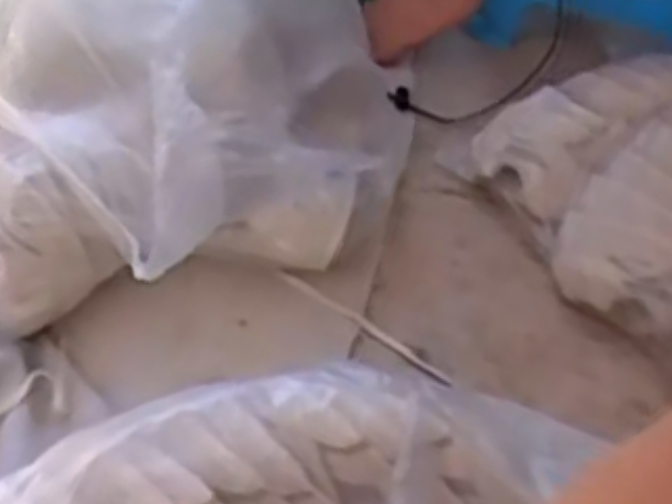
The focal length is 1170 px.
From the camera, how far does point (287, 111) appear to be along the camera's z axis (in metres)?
1.07

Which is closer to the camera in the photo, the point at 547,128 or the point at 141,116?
the point at 141,116

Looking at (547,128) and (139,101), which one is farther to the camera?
(547,128)

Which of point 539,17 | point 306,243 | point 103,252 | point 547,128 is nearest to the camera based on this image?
point 103,252

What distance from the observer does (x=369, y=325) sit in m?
1.09

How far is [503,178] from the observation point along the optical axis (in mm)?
1219

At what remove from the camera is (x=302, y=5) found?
1.14 metres

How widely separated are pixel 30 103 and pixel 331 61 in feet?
1.08

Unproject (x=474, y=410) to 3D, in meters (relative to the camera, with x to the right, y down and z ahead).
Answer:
(0.112, 0.129, 0.962)

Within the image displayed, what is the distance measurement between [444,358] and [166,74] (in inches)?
14.50

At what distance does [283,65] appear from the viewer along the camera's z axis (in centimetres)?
108.9

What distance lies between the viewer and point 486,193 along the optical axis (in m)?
1.25

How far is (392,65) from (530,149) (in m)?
0.29

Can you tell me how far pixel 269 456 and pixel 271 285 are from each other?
337mm

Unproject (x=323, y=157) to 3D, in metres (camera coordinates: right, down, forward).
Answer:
(-0.012, -0.086, 1.056)

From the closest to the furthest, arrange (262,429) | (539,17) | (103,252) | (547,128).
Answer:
(262,429)
(103,252)
(547,128)
(539,17)

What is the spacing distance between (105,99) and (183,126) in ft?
0.37

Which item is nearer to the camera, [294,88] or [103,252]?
[103,252]

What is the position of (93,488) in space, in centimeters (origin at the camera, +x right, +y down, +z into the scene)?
(-14.7, 14.3, 70.7)

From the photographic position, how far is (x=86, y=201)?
0.94m

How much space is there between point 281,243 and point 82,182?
19.6 cm

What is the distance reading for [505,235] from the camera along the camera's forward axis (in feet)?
3.98

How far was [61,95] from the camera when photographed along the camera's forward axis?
993 millimetres
